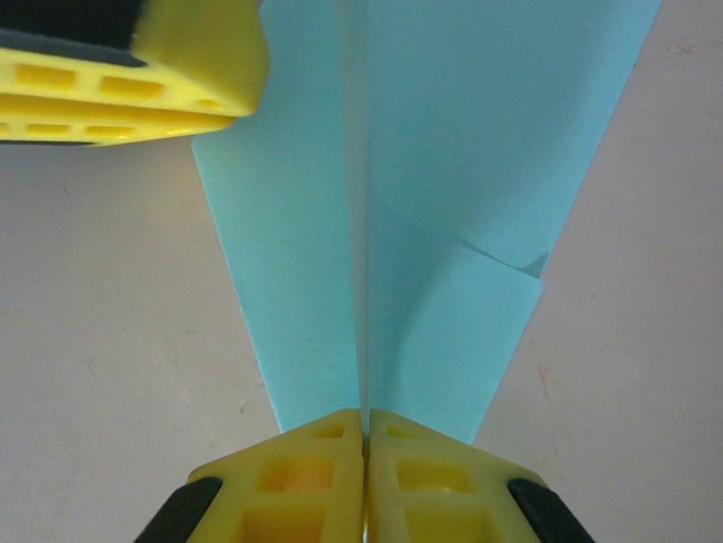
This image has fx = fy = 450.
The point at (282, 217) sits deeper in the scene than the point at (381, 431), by 3.8 centimetres.
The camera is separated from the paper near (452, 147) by 11.2 centimetres.
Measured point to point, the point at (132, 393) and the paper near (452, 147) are 10.6 centimetres apart.
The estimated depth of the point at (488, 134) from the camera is 11.1 centimetres.
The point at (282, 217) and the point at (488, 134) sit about 5.7 centimetres from each other.
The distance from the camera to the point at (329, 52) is 11.9 centimetres.
